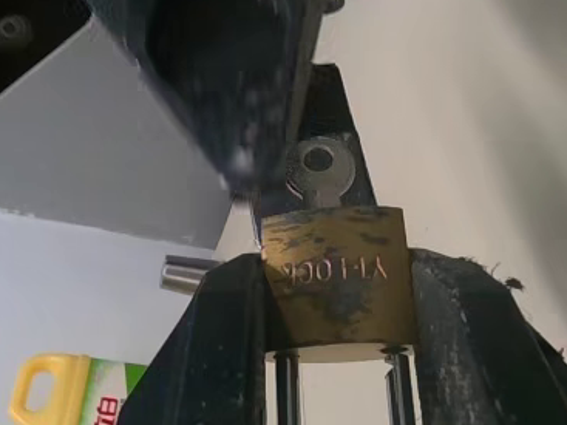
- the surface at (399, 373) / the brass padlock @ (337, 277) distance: 0.02 meters
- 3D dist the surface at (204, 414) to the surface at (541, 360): 0.04 meters
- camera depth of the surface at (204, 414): 0.06 meters
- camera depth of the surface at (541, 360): 0.07 meters
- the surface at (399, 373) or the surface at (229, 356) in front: The surface at (229, 356)
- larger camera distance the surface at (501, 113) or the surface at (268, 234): The surface at (501, 113)
